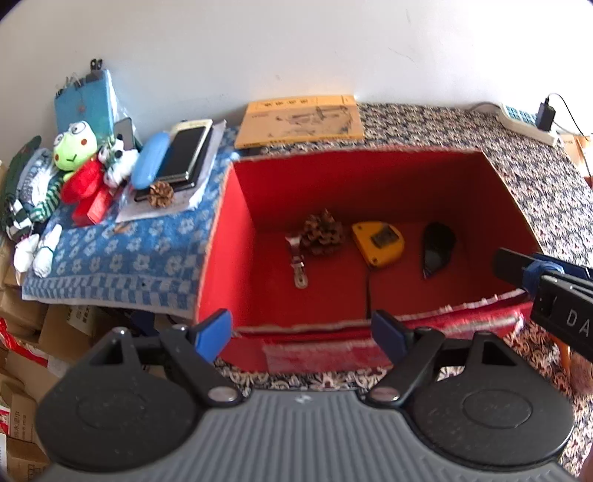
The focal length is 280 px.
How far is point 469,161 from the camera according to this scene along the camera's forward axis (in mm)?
266

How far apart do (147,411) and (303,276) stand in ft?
0.915

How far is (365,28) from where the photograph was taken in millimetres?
430

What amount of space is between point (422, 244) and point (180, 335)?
31.1 cm

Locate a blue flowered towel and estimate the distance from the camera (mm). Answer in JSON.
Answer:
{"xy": [111, 256], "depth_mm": 403}

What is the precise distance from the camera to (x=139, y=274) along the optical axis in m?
0.373

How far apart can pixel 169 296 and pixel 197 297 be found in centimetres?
20.4

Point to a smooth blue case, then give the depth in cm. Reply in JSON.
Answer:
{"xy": [148, 161], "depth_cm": 45.9}

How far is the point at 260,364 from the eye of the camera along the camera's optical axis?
0.221 m

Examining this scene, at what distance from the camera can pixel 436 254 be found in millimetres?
313

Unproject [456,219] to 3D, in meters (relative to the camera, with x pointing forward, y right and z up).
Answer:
(0.335, 0.206, 0.037)

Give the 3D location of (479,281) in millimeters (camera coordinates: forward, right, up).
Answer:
(283, 210, -43)

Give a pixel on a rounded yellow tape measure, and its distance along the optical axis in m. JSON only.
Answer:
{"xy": [378, 243], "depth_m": 0.321}

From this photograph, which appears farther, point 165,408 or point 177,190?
point 177,190

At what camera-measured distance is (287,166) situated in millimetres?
283

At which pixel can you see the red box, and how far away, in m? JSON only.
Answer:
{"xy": [230, 237], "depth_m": 0.261}

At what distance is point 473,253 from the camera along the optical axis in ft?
0.980

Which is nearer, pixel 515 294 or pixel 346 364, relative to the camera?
pixel 515 294

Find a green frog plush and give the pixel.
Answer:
(72,148)

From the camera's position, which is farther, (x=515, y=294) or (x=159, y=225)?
(x=159, y=225)

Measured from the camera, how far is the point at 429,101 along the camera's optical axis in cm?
55.4

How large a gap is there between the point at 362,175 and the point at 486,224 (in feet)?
0.510

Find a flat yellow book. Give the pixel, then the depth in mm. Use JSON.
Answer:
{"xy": [300, 121], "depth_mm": 520}
